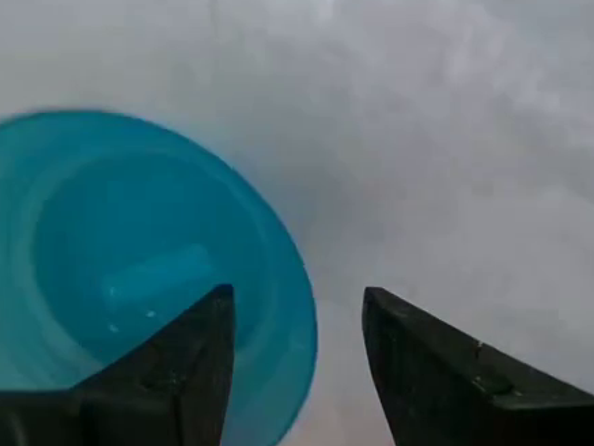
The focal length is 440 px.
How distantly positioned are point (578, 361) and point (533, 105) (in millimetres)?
88

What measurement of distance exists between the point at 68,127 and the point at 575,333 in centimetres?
18.3

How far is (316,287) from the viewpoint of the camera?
0.157 metres

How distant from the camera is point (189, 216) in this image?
0.496 feet

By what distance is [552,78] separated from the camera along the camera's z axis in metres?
0.134

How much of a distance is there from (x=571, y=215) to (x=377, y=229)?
0.195ft

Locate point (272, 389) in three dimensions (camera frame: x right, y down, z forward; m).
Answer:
(-0.009, 0.061, 0.161)

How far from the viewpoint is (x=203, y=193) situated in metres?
0.150

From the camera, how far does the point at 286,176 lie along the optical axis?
146 millimetres

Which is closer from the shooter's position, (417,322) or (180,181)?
(417,322)

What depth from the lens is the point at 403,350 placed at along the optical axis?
0.081 metres

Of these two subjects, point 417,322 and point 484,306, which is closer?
point 417,322

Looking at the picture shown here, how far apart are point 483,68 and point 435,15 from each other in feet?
0.068

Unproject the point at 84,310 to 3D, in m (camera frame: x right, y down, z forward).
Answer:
(-0.079, 0.033, 0.157)

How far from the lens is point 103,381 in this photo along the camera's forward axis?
5.8cm

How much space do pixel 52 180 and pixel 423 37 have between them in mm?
130

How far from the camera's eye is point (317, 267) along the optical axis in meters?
0.154

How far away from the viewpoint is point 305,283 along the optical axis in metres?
0.158

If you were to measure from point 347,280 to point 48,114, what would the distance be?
0.115 metres

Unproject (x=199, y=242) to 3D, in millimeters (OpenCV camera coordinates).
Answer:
(-35, 7, 153)
